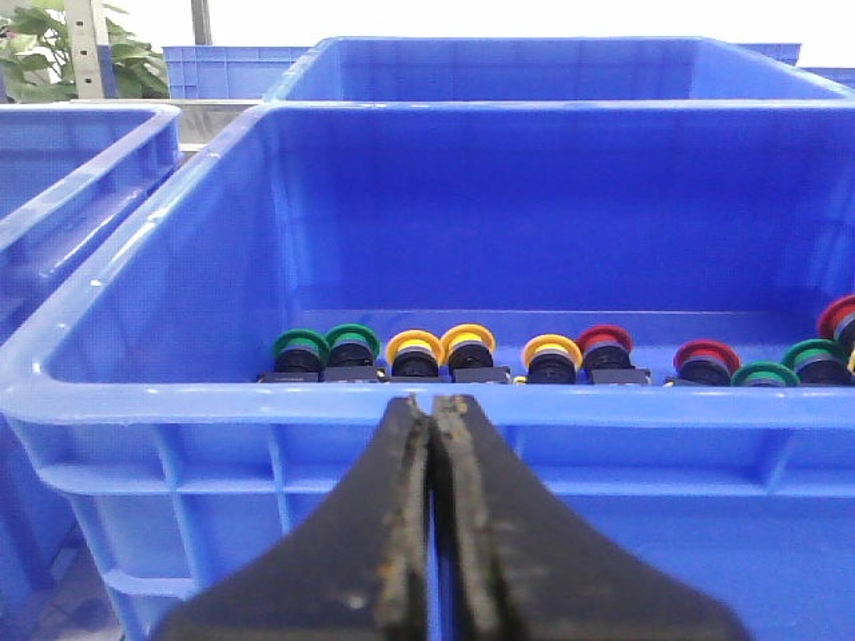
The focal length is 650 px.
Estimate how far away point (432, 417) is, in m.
0.115
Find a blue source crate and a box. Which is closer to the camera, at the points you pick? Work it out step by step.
Blue source crate: pixel (203, 72), depth ≈ 142.7 cm
Box: pixel (364, 70), depth ≈ 74.9 cm
Comparison: 74.9 < 142.7
Closer to the camera: box
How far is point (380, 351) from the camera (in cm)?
42.2
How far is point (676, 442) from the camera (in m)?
0.181
